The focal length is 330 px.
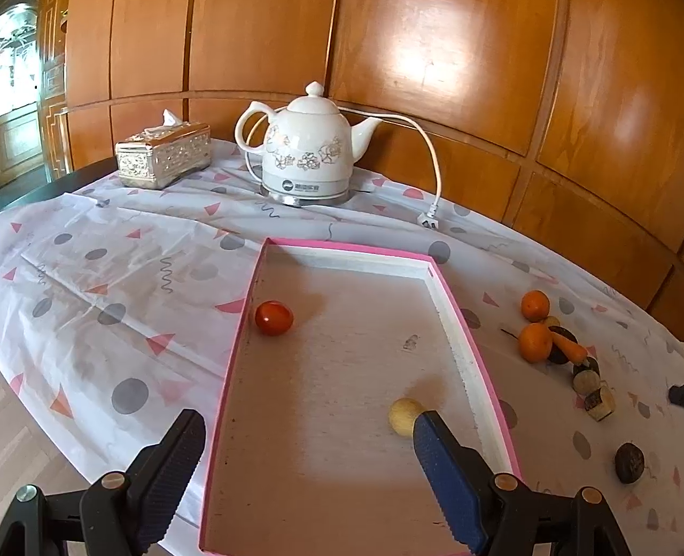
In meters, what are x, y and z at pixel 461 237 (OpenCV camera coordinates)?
(0.196, -0.070, 0.513)

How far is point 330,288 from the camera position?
33.3cm

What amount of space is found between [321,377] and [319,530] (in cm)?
11.5

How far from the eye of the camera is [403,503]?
6.51 inches

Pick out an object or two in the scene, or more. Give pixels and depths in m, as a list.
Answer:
- red tomato (274, 318): 0.256 m
- small yellow fruit (405, 415): 0.198 m
- tissue box (163, 154): 0.501 m
- pink-rimmed tray (461, 330): 0.279 m
- carrot (572, 348): 0.289 m
- white kettle (306, 153): 0.464 m

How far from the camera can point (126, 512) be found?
49 millimetres

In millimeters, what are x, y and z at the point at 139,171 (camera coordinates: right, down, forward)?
(-362, -211, 502)

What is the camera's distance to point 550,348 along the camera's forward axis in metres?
0.294

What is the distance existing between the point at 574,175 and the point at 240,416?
607mm

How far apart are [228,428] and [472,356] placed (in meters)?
0.197

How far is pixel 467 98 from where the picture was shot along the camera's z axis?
47.6cm

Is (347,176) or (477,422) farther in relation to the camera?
(347,176)

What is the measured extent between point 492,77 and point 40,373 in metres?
0.720

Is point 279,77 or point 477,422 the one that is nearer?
point 477,422

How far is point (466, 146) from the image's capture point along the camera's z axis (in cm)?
52.0

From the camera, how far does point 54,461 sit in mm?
504

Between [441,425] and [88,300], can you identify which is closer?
[441,425]

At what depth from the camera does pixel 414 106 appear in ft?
1.707
